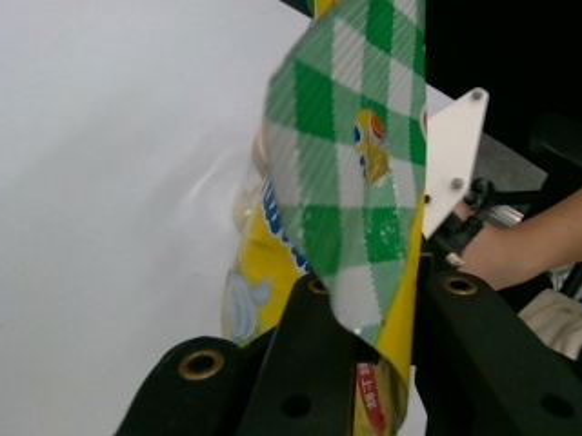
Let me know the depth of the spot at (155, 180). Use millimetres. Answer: 341 millimetres.
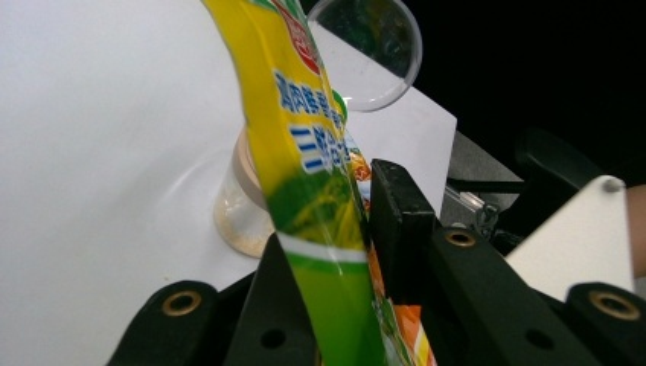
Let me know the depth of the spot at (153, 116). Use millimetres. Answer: 295 millimetres.
